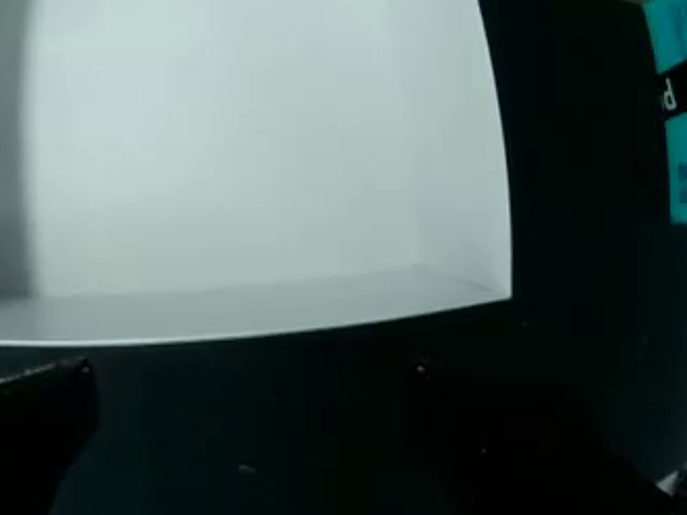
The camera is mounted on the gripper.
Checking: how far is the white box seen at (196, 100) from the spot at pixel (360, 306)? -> Estimated: 8.1 inches.
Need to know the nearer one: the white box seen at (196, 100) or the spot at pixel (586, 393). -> The white box seen at (196, 100).
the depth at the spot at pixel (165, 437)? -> Around 13.3 inches.
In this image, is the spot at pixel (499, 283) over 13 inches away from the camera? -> no
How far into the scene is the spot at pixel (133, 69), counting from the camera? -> Around 11.8 inches.
